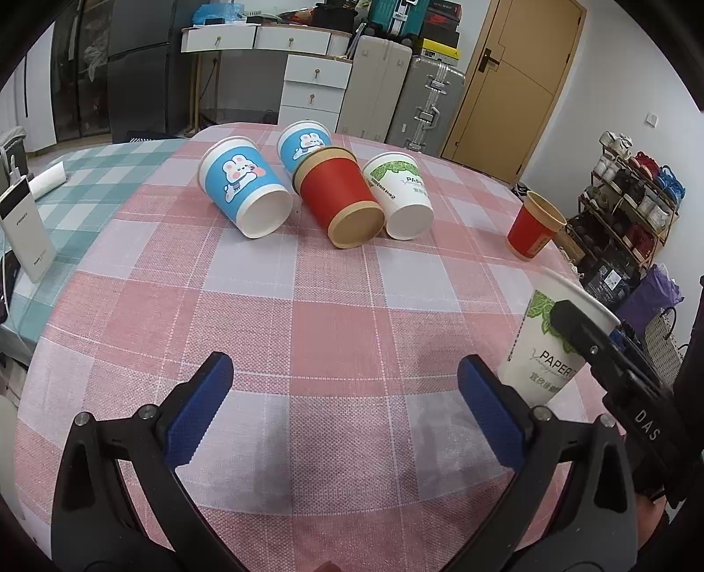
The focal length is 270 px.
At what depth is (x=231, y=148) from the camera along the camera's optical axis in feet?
0.711

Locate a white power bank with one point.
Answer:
(26,234)

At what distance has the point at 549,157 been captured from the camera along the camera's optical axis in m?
1.853

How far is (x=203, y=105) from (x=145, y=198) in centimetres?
194.7

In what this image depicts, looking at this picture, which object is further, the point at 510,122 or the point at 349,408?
the point at 510,122

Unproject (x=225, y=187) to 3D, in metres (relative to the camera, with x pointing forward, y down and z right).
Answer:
(0.210, -0.078, -0.104)

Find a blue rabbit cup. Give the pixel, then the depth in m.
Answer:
(244,192), 0.204 m

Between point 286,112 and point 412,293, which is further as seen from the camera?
point 286,112

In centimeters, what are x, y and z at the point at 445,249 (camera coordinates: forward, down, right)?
(30.1, -3.2, 11.7)

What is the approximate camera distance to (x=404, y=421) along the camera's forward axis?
0.159 metres

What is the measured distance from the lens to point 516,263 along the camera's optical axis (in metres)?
0.328

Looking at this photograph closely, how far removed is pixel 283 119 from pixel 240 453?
1652 mm

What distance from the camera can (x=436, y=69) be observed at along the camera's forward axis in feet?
3.697

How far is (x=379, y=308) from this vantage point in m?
0.219

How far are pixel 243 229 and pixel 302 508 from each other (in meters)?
0.213

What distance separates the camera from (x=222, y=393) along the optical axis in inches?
3.84

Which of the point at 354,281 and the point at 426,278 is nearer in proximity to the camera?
the point at 354,281

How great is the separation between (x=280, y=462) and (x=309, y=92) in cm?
161.7

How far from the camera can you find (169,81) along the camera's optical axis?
103.4cm

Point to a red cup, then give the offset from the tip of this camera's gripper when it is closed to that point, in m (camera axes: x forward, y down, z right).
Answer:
(338, 198), offset (0.098, -0.103, -0.005)
